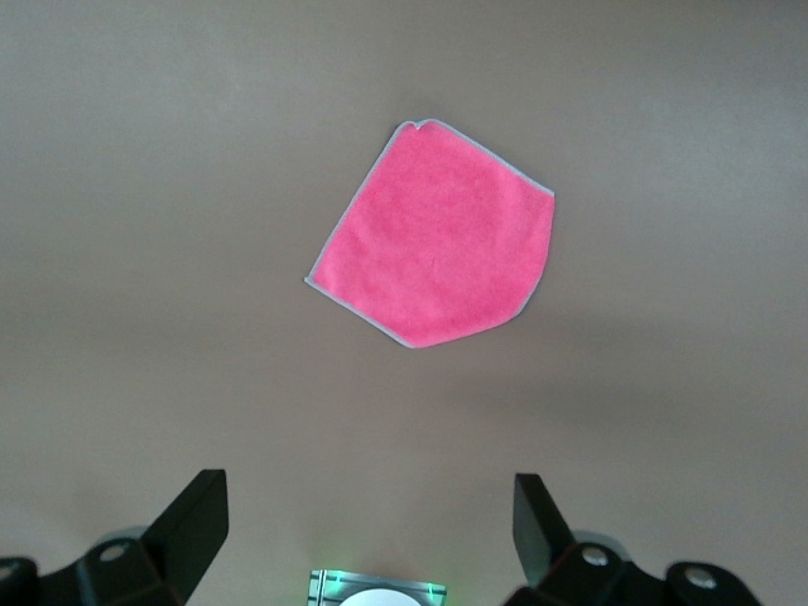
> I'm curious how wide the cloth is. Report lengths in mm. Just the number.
236
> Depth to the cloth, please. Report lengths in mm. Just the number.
575
